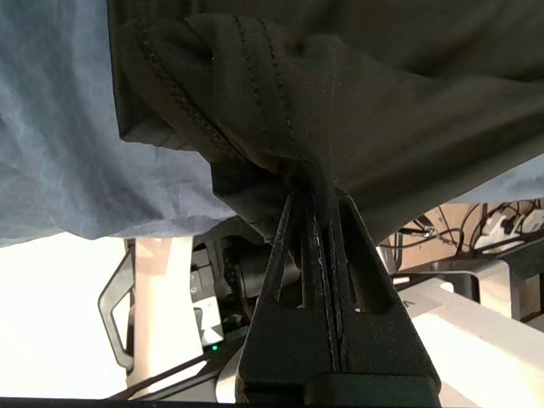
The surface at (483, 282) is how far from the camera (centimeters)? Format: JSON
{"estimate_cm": 38.0}
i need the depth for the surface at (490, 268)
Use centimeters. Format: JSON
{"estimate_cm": 38.4}
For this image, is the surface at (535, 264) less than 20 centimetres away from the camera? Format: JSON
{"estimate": false}
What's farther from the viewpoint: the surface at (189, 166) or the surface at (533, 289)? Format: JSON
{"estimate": "surface at (533, 289)"}
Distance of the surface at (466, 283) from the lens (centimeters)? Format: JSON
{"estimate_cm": 37.9}
